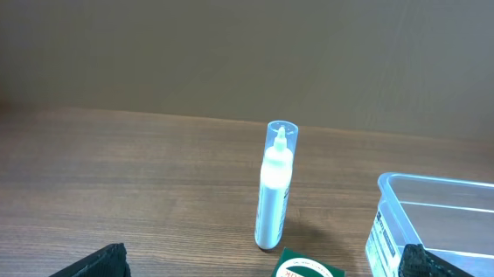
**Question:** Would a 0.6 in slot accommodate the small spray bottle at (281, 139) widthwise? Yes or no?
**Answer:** no

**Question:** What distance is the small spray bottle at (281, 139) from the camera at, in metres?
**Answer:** around 0.271 m

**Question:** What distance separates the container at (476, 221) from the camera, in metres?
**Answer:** around 0.311 m

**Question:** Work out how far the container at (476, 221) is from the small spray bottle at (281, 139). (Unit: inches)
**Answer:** around 9.4 in

